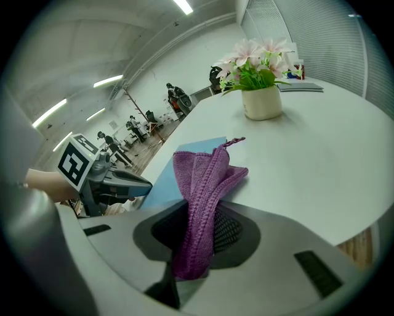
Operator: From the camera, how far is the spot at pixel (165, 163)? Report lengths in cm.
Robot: ~26.2 cm
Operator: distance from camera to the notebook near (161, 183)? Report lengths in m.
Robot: ~0.193 m
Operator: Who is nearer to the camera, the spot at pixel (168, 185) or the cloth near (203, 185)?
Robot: the cloth near (203, 185)
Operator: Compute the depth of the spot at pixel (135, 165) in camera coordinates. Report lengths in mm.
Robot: ~2773 mm
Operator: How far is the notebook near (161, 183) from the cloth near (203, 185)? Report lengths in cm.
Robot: ~13.3 cm
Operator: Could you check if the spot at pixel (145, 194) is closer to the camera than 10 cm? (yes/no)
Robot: no
